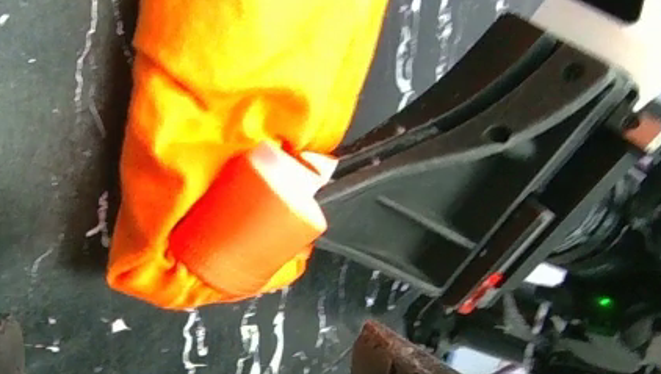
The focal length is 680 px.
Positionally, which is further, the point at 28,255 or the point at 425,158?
the point at 425,158

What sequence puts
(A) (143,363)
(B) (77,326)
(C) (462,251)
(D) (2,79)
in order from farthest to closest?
1. (C) (462,251)
2. (A) (143,363)
3. (B) (77,326)
4. (D) (2,79)

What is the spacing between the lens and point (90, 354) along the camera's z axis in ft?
0.59

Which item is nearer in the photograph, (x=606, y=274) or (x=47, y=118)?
(x=47, y=118)

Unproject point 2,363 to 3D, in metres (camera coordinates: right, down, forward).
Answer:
(-0.063, 0.034, 0.120)

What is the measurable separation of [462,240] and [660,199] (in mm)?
100

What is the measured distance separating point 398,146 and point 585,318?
184 millimetres

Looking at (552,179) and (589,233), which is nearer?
(552,179)

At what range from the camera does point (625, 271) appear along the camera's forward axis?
355 millimetres

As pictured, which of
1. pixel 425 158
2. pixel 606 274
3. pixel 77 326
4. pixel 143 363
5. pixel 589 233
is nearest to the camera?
pixel 77 326

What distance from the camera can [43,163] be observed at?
0.500ft

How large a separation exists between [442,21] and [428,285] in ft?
0.55

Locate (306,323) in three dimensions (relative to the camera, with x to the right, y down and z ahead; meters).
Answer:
(-0.012, 0.063, 0.314)

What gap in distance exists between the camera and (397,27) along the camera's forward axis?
12.86 inches

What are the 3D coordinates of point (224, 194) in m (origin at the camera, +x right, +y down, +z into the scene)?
(-0.029, 0.002, 0.182)

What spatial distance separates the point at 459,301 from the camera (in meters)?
0.27

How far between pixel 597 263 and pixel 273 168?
0.692ft

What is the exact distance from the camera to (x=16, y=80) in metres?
0.14

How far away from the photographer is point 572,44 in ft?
0.92

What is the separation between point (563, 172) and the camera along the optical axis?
0.888 ft

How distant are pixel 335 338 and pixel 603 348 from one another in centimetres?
14.6

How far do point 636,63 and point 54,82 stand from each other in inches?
8.28

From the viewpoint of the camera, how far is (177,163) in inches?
6.65
